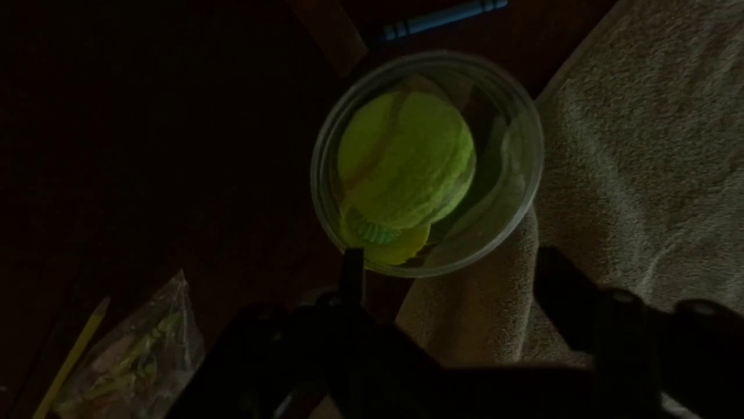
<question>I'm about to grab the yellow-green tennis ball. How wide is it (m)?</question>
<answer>0.057</answer>
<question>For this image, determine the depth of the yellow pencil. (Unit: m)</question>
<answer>0.309</answer>
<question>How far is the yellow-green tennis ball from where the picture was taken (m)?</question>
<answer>0.169</answer>
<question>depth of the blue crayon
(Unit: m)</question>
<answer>0.246</answer>
